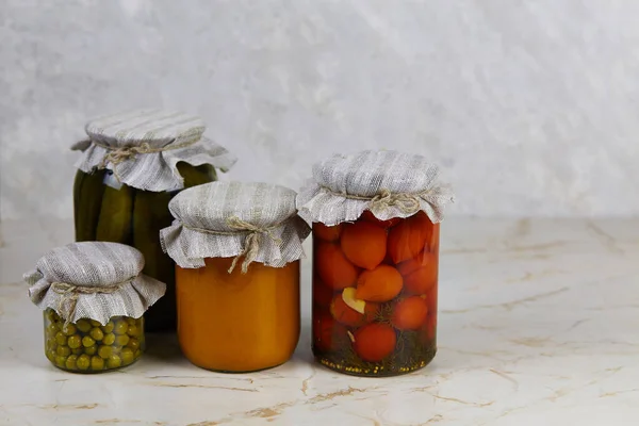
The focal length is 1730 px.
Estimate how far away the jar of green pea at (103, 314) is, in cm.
133.7
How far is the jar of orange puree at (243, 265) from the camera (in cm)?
133.4
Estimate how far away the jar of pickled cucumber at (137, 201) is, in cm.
140.8
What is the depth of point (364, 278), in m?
1.322
